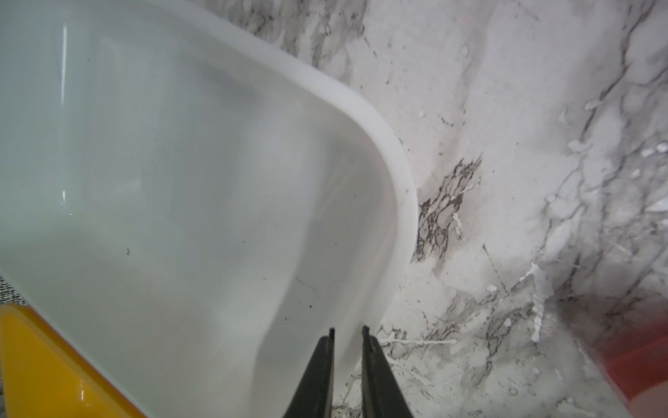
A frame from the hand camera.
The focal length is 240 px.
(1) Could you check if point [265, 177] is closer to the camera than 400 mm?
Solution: yes
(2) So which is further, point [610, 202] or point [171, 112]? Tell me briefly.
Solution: The more distant is point [171, 112].
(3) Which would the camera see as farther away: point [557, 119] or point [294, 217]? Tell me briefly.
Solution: Point [294, 217] is more distant.
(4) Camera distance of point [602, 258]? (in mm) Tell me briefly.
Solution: Point [602, 258] sits about 123 mm away.
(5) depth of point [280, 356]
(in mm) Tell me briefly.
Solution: Depth: 217 mm.
